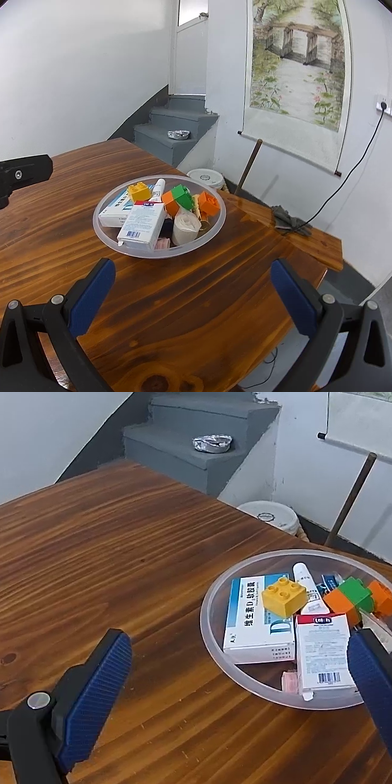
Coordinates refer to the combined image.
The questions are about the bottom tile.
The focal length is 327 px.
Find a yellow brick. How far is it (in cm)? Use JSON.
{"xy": [283, 596], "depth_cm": 29.8}
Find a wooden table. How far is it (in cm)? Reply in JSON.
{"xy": [29, 573], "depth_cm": 42.9}
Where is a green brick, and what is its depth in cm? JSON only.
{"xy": [355, 592], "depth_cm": 30.4}
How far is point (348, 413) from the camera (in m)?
1.218
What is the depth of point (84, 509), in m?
0.607
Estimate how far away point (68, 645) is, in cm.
32.3
